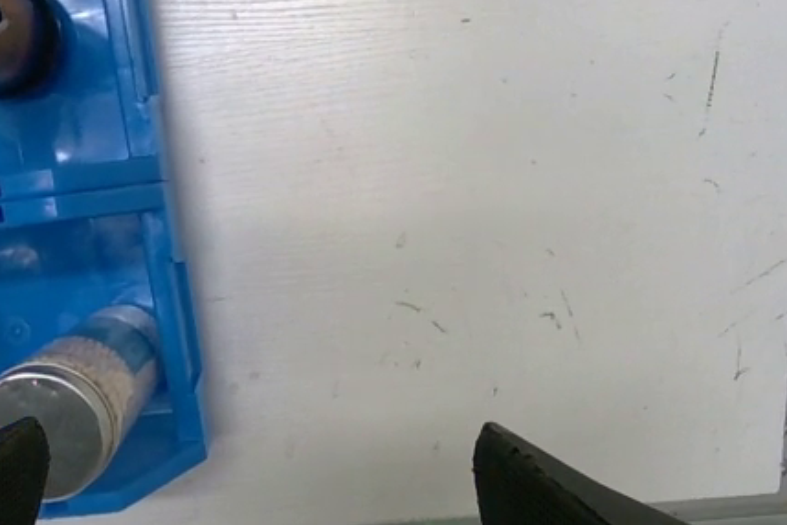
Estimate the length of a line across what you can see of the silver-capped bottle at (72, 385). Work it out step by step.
Physical size ≈ 5.1 cm
Opposite edges: (36, 355), (128, 431)
Size in the image = √((128 − 36)² + (431 − 355)²) = 119 px
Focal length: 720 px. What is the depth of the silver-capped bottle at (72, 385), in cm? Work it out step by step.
Depth = focal length × physical size ÷ size in the image = 720 × 5.1 ÷ 119 = 30.9 cm
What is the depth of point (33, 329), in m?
0.437
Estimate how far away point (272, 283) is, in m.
0.430
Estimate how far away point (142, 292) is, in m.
0.430
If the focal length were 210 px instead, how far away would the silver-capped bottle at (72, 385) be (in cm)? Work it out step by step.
Depth = focal length × physical size ÷ size in the image = 210 × 5.1 ÷ 119 = 9.0 cm
